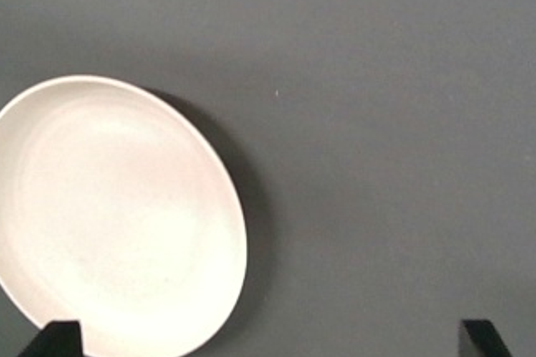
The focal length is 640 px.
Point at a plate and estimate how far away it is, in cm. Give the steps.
Pixel: (110, 222)
Endpoints: (0, 111), (217, 329)
Size in the image = √((217 - 0)² + (329 - 111)²) = 308 px
Real size ≈ 19.5 cm
Distance from the camera = focal length × real size / size in the image = 640 × 19.5 / 308 = 40.5 cm
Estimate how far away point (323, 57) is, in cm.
37.4
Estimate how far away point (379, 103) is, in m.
0.372
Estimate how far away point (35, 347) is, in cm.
13.3
